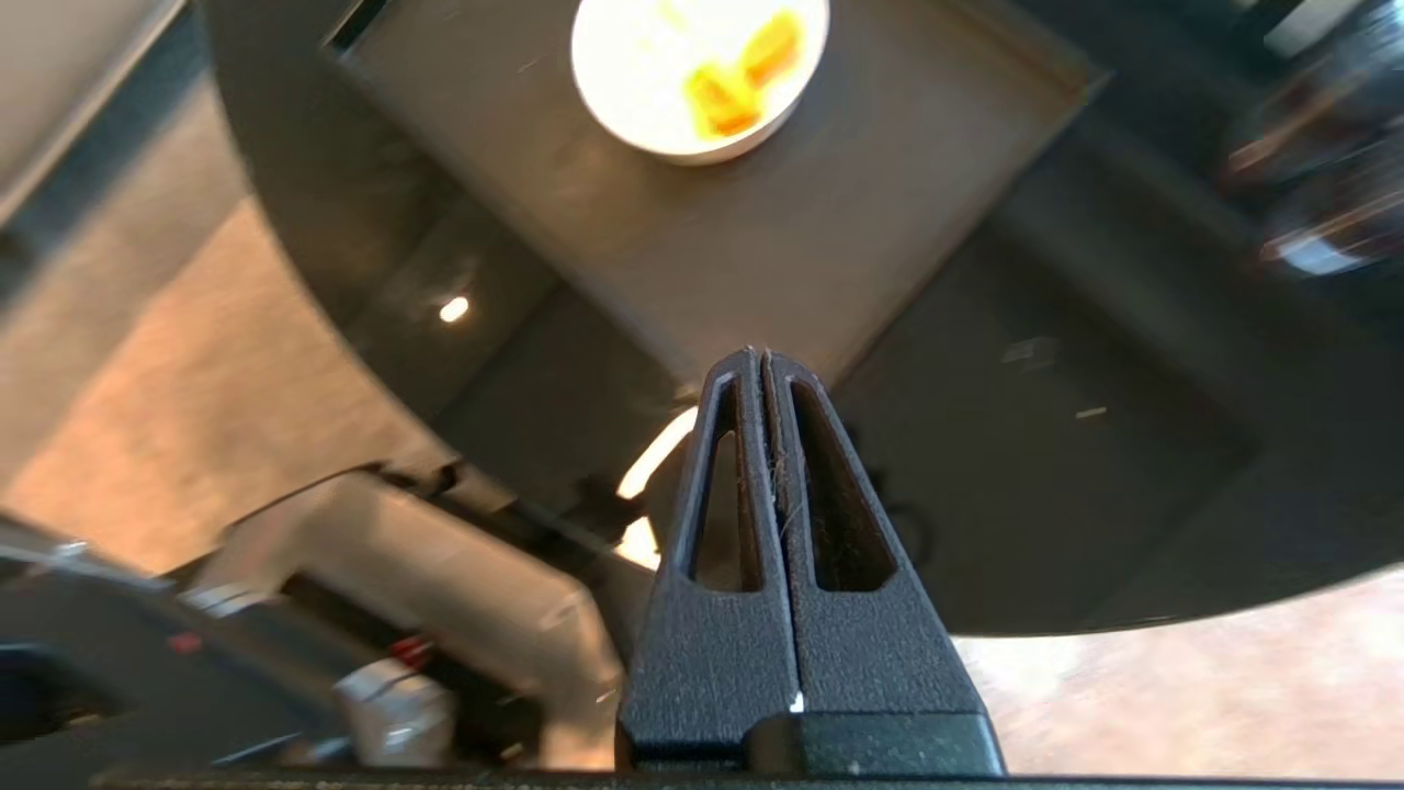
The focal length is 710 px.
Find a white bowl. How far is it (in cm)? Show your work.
Pixel: (636, 56)
Endpoints: (576, 82), (807, 82)
Span in pixels = 807 − 576 = 231 px
Real span ≈ 11.4 cm
Depth = focal length × real span / span in pixels = 710 × 11.4 / 231 = 35.0 cm
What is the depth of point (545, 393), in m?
0.39
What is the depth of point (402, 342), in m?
0.41
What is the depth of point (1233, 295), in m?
0.33
